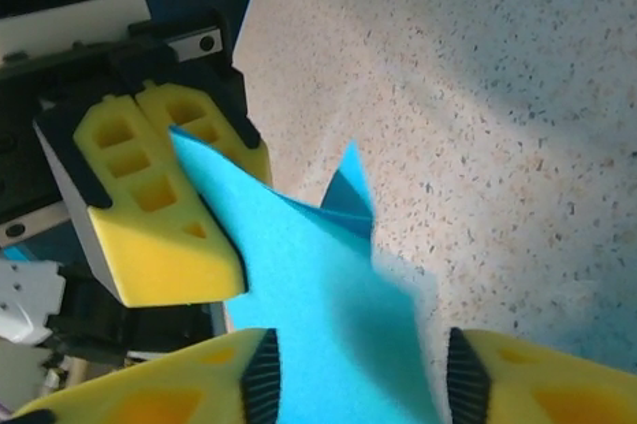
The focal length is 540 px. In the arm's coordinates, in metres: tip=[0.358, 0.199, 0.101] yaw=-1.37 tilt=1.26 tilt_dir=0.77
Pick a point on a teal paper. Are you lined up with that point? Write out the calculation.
Teal paper: pixel (358, 416)
Going straight down, the gripper lands at: (420, 358)
Gap right in the picture ≈ -0.034 m
Gap up in the picture ≈ -0.009 m
Picture right, in the arm's axes = (cos(yaw), sin(yaw)) = (cos(-1.37), sin(-1.37)) = (0.199, -0.980)
Picture up, in the arm's axes = (-sin(yaw), cos(yaw)) = (0.980, 0.199)
Move = gap right · picture right + gap up · picture up = -0.034 · (0.199, -0.980) + (-0.009) · (0.980, 0.199) = (-0.016, 0.032) m
Target = tip + move = (0.358, 0.199) + (-0.016, 0.032) = (0.342, 0.231) m
Length of the move = √((-0.016)² + 0.032²) = 0.036 m
Lined up (within 0.02 m)? 0.036 ≥ 0.02, so no
